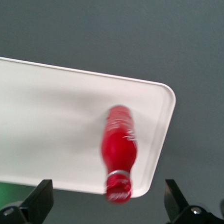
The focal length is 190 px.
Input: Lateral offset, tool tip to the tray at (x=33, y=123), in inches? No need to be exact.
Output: Left: 6 in
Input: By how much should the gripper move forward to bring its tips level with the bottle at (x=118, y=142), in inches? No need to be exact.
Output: Roughly 3 in
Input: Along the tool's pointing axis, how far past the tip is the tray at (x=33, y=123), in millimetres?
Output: Roughly 180 mm
